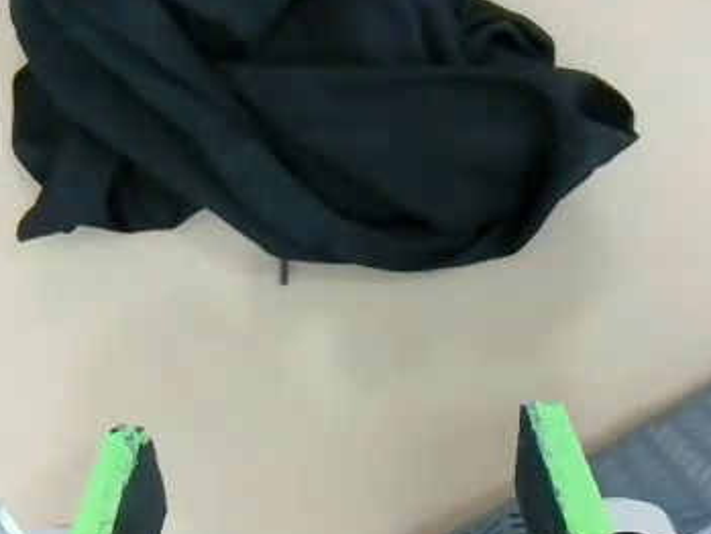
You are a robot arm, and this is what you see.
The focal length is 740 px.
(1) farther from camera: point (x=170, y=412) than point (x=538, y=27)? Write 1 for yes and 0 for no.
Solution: 1
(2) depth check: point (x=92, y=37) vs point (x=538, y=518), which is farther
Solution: point (x=92, y=37)
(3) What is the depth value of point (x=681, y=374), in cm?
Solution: 37.3 cm
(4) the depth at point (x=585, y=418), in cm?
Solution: 37.9 cm
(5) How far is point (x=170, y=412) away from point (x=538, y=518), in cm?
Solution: 30.0 cm
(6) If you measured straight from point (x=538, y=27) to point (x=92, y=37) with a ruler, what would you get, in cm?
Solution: 19.8 cm
